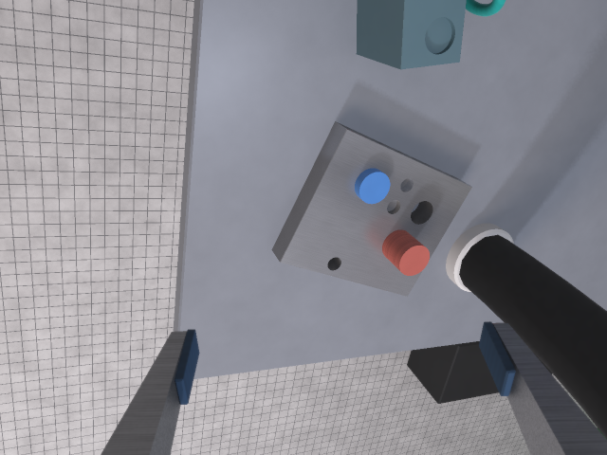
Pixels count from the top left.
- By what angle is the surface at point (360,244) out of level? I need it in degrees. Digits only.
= 0
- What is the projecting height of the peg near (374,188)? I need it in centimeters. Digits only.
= 1.1
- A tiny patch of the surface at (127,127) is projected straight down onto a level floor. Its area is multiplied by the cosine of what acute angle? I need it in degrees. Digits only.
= 0
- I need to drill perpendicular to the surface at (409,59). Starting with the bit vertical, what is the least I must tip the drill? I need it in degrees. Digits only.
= 0
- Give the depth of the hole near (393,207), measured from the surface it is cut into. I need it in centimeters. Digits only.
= 0.7
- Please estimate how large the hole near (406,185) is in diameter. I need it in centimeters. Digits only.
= 1.5
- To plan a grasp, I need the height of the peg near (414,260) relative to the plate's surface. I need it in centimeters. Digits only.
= 3.6
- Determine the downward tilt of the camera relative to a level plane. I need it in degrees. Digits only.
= 56
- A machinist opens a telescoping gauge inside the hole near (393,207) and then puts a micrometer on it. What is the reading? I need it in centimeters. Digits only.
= 1.6
